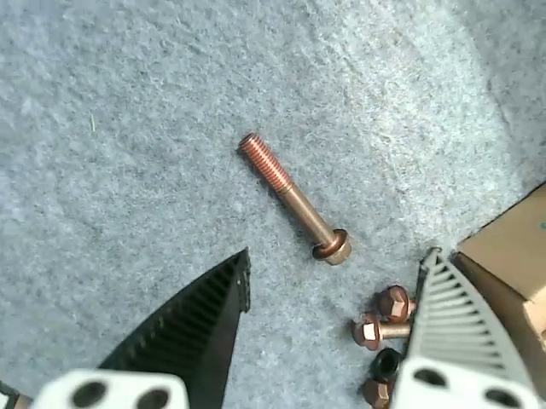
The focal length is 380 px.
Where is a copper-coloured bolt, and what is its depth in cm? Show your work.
Position in the image: (333, 249)
Edge pixels: (240, 146), (344, 259)
Size in pixels = √((344 - 240)² + (259 - 146)²) = 154 px
Real size ≈ 7.4 cm
Distance from the camera = focal length · real size / size in pixels = 380 · 7.4 / 154 = 18.3 cm
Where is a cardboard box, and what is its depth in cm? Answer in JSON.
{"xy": [503, 259], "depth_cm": 18.9}
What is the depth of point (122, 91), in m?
0.156
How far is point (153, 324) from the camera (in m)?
0.094
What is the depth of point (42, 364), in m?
0.190
